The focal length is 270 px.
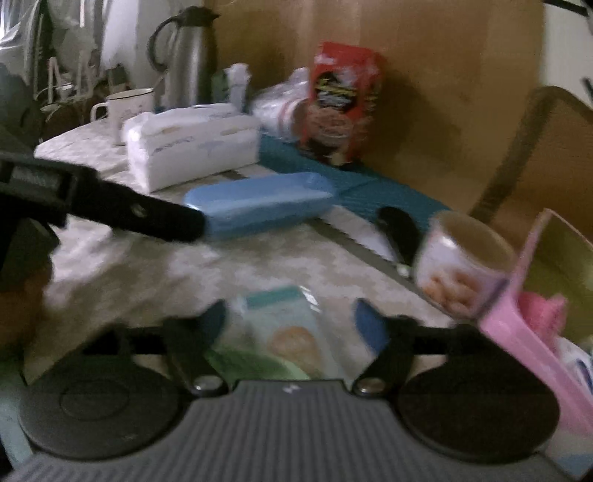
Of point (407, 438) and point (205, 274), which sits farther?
point (205, 274)

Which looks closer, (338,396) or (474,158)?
(338,396)

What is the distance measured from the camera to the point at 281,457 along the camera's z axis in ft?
0.121

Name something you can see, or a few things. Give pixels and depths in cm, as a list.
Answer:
- small packet (292, 329): 15.0 cm

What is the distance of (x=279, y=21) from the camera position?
17.15 inches

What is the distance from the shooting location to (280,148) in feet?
1.369

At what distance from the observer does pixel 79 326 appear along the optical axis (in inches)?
5.39

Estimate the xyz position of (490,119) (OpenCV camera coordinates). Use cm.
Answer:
(29.7, -17.6, 30.0)

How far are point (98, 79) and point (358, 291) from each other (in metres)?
0.908

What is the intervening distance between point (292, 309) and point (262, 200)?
0.099 metres

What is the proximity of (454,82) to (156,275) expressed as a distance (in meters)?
0.450

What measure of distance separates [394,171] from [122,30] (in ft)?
2.896

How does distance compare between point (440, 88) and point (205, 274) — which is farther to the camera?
point (440, 88)

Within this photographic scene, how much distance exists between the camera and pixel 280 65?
489 millimetres

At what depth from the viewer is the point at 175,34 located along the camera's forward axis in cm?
43.4

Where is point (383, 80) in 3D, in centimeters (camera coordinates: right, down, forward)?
(15.4, -26.0, 38.2)

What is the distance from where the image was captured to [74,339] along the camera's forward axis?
0.421 feet

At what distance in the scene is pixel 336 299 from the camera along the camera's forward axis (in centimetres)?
18.9
